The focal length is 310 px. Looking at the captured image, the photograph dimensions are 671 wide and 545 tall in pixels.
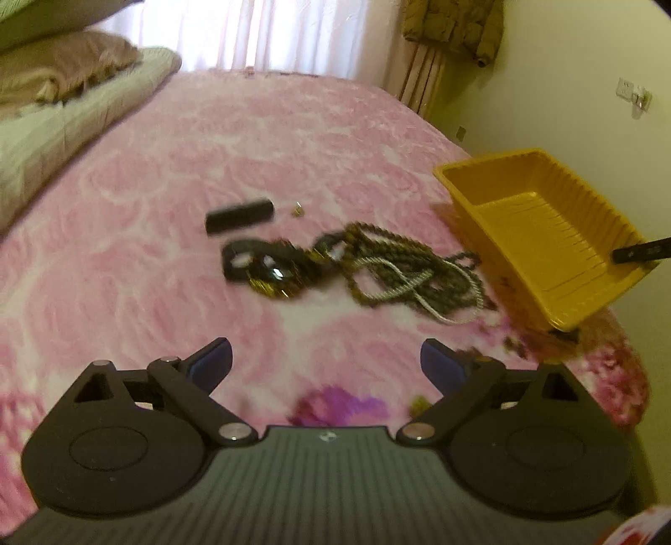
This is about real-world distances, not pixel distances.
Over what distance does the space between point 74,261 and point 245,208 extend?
18.3cm

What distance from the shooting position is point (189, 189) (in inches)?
13.49

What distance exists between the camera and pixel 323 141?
55.3 centimetres

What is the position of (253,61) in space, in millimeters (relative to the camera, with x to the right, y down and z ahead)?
(-429, -1169, 1487)

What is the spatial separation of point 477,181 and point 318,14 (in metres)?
1.66

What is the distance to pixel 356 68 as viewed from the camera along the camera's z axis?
1.64 m

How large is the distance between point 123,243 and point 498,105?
6.238ft

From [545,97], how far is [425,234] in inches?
57.60

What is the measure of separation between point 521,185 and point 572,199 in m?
0.09

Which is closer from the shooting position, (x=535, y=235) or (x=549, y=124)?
(x=535, y=235)

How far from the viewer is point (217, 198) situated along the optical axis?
0.34 meters

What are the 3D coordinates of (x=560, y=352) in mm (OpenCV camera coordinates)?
(232, 88, 240)

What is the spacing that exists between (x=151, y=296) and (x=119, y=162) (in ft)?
0.97

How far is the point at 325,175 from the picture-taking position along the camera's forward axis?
429 mm

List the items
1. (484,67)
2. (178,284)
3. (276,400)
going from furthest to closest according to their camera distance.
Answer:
(484,67)
(178,284)
(276,400)

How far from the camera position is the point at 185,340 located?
19.7 cm

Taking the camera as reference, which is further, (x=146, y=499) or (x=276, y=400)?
(x=276, y=400)

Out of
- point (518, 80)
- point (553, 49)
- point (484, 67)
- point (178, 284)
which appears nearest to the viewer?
point (178, 284)

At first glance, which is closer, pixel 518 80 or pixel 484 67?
pixel 518 80

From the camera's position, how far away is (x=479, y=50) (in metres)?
1.33

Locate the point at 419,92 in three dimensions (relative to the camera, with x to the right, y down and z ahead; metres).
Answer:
(0.594, -1.121, 1.753)

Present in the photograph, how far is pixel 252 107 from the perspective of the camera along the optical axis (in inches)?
27.01

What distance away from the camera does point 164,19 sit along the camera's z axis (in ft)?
3.86
